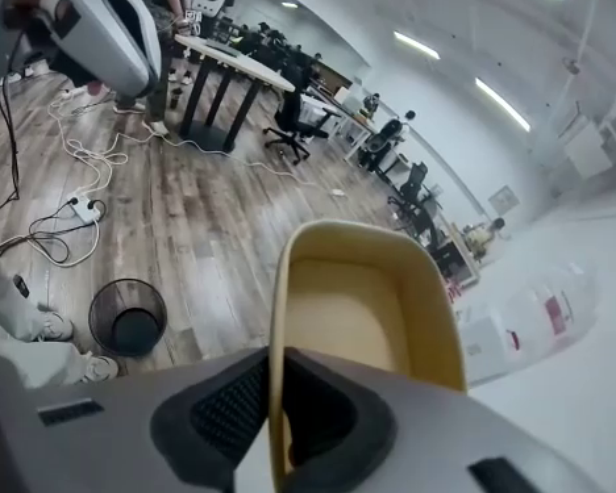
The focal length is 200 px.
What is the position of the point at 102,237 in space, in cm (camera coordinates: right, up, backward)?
(-95.5, 4.6, -64.2)

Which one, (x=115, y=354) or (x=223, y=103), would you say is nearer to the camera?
(x=115, y=354)

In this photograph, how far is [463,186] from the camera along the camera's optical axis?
3881 millimetres

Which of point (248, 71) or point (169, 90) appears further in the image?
point (169, 90)

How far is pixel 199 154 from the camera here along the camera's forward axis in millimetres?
1355

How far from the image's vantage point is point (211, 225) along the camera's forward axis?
109.2 centimetres

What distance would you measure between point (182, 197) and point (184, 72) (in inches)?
108.87

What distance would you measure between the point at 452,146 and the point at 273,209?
4.75 m

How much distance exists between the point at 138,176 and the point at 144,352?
1008 millimetres

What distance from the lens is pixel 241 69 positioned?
2.967 feet

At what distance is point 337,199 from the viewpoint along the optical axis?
2.41 meters

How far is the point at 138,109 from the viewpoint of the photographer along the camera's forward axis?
1.18 m

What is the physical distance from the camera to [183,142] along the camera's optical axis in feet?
4.32

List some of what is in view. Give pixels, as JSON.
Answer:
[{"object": "container", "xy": [366, 308]}]

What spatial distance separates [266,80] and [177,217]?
1018 mm

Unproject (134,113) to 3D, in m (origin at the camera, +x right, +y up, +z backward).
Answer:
(-1.443, 1.165, -1.131)

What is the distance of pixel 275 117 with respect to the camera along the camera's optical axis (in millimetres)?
1992

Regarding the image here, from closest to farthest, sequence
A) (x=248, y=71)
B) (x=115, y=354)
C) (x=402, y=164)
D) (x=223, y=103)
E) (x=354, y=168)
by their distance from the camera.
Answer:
1. (x=115, y=354)
2. (x=248, y=71)
3. (x=223, y=103)
4. (x=354, y=168)
5. (x=402, y=164)
